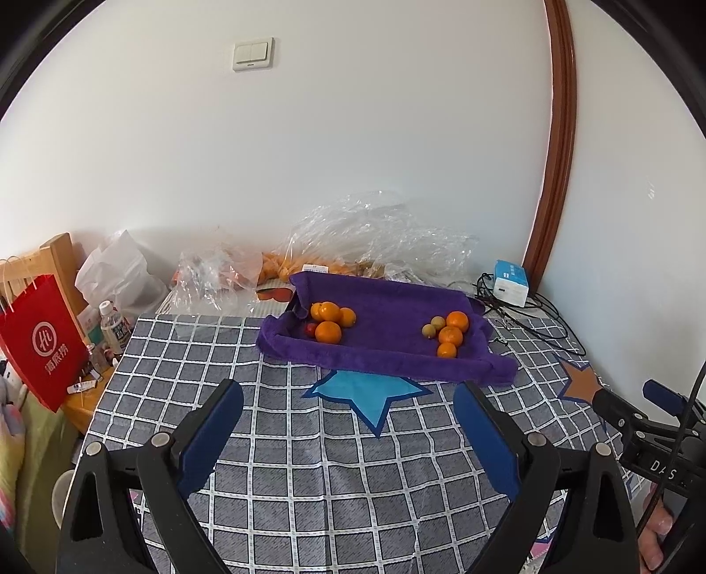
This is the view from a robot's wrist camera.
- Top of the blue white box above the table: 2.7 inches
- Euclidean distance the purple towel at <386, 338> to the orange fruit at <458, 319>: 5.2 inches
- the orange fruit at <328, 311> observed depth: 16.8 inches
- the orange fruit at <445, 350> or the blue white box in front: The orange fruit
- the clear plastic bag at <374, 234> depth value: 23.5 inches
